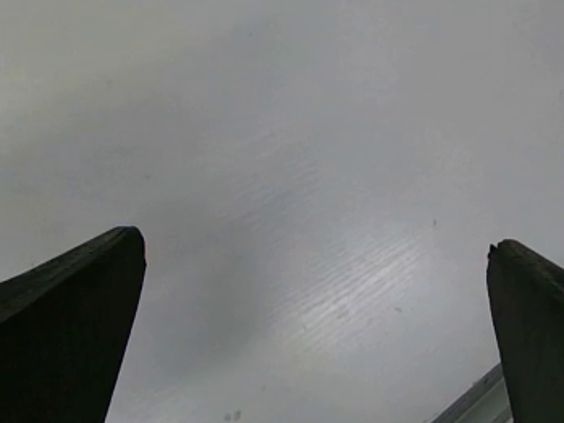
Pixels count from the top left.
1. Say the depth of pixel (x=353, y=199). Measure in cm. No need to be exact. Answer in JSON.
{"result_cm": 37}
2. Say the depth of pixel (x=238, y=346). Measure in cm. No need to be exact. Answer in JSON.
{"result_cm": 34}
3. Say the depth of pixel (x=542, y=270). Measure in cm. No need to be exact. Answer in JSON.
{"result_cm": 11}
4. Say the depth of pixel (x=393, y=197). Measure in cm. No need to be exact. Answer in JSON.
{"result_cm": 38}
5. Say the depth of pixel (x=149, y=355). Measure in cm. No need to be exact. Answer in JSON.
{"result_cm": 32}
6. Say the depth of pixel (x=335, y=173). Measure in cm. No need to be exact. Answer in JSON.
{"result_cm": 36}
